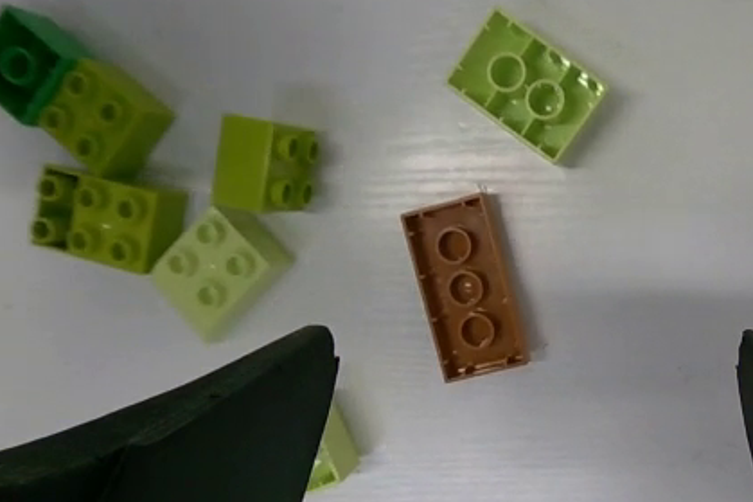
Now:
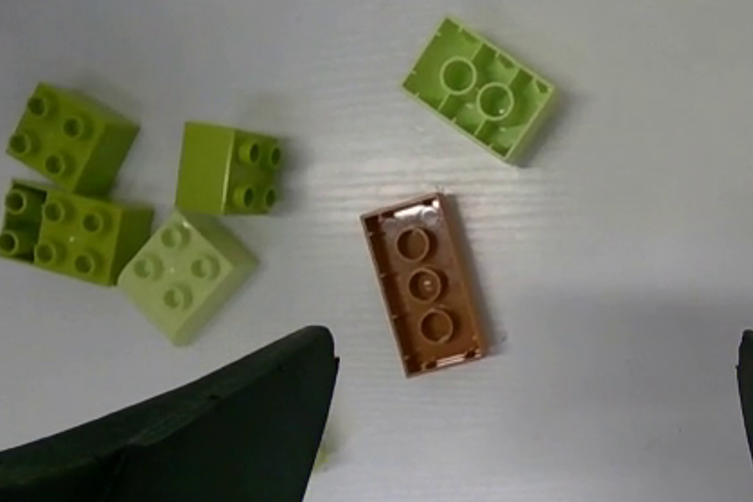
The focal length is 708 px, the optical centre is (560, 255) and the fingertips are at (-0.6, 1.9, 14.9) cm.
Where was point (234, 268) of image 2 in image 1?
[269, 266]
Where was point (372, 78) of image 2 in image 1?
[416, 72]
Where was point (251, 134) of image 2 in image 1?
[290, 128]
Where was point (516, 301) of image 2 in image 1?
[561, 305]
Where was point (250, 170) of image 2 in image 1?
[288, 165]
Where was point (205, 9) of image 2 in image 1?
out of view
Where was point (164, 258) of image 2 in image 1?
[199, 254]
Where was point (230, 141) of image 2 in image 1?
[269, 135]
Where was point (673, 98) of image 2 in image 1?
[729, 98]
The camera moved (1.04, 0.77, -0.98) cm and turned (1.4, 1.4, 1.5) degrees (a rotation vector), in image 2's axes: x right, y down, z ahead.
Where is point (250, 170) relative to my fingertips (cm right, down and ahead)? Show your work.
In image 1: (288, 165)
Lens distortion: small
With the camera's turn undone = (288, 165) rotated by (-1.4, -1.4, -1.5) degrees = (267, 189)
Shift in y = 189 - 170 = 19 px
Pixels from centre = 189 - 255 = -66 px
Depth = (focal length * move down - pixels from centre * move ahead) / shift = (708 * 0.77 - (-66) * (-0.98)) / 19 = (545.16 - 64.68) / 19 = 480.48 / 19 = 25.3 cm
Right of the camera = (x - centre x) * depth / focal length = (250 - 560) * 25.3 / 708 = -11.1 cm
Down from the camera = (y - centre y) * depth / focal length = (170 - 255) * 25.3 / 708 = -3.0 cm
From the fingertips = (right, down, depth) - fingertips = (-11.1, -3.0, 25.3) - (-0.6, 1.9, 14.9) = (-10.5, -4.9, 10.4) cm
Is that point where the fingertips would close? no
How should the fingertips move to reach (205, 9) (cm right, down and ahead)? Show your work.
In image 1: out of view, so can't triangulate
Estimated depth ~ 27.6 cm
Right of the camera ~ -14.0 cm
Down from the camera ~ -9.7 cm
From the fingertips = (right, down, depth) - fingertips = (-14.0, -9.7, 27.6) - (-0.6, 1.9, 14.9) = (-13.4, -11.6, 12.7) cm
Is that point where the fingertips would close? no
